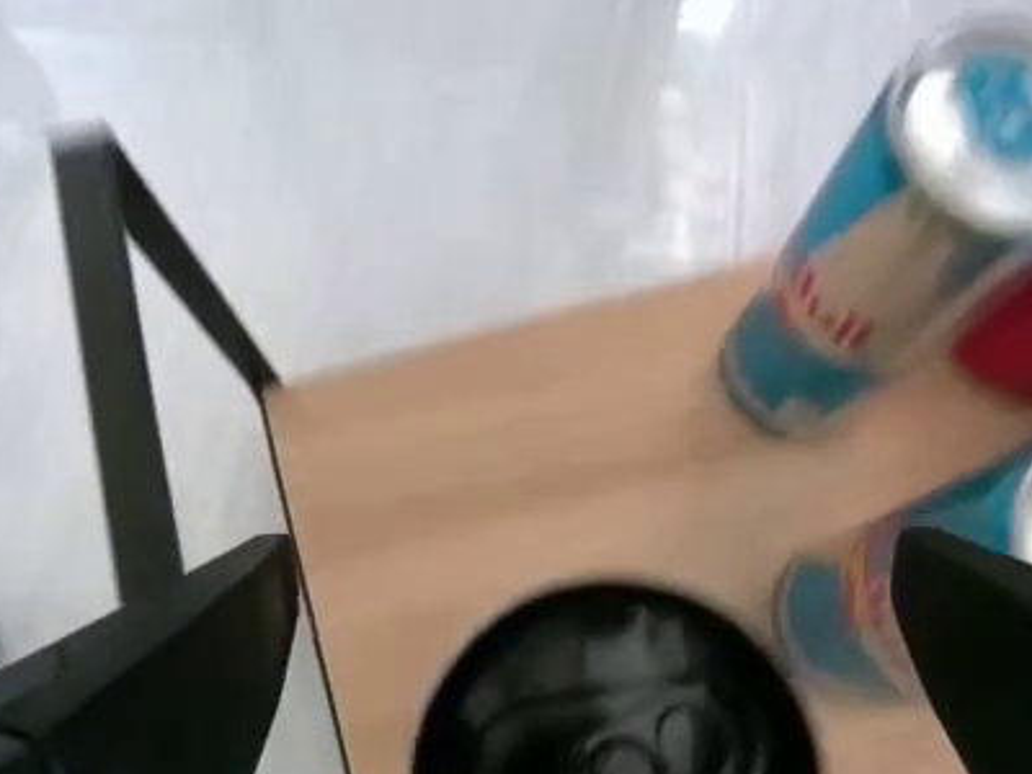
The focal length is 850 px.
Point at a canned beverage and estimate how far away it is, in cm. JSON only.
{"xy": [997, 153], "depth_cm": 17.0}
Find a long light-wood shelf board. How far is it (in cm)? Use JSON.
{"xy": [532, 457], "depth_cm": 27.9}
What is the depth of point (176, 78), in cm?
38.1
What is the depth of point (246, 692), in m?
0.090
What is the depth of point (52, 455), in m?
0.325
